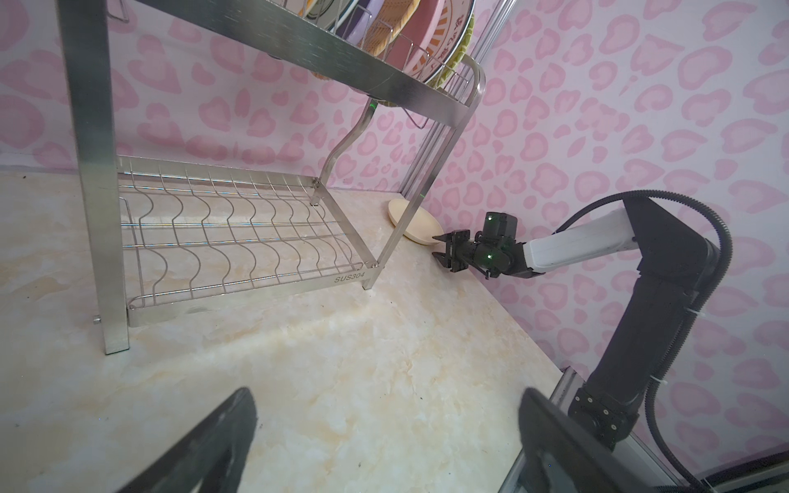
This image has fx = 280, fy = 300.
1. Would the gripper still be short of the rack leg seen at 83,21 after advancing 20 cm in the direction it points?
No.
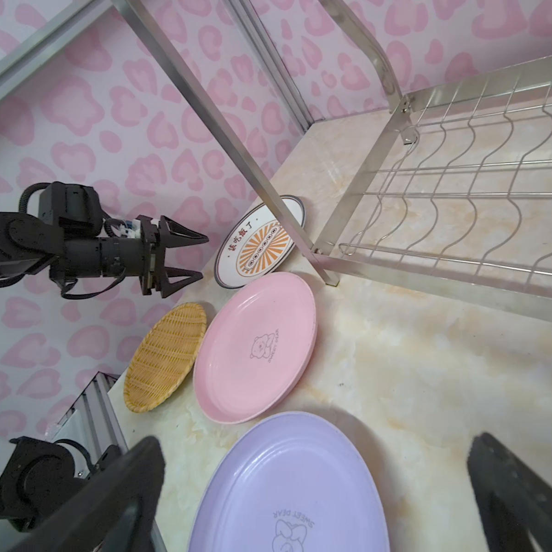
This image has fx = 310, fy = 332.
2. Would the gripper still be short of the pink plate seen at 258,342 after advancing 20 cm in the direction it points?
Yes.
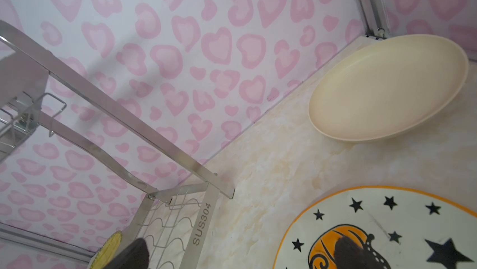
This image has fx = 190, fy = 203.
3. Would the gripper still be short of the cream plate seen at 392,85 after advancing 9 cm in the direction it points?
Yes.
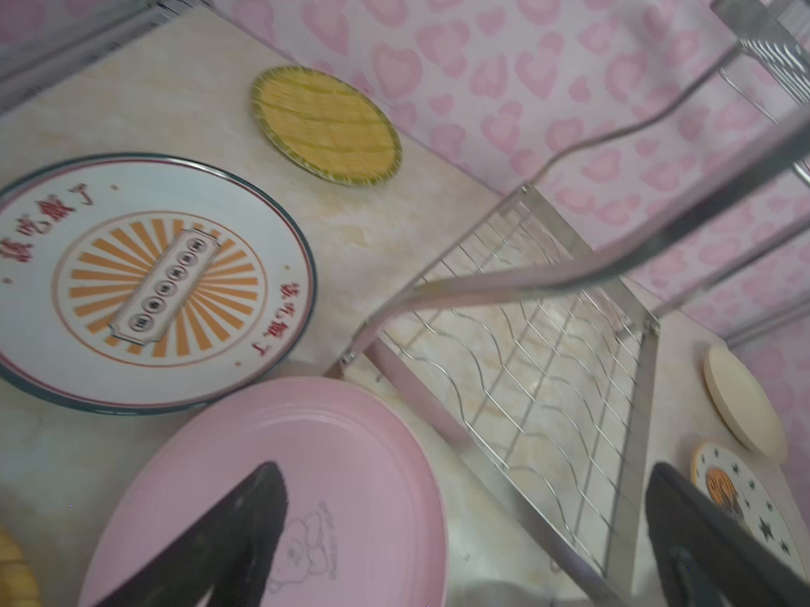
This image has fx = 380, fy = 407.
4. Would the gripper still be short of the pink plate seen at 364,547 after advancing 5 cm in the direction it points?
Yes.
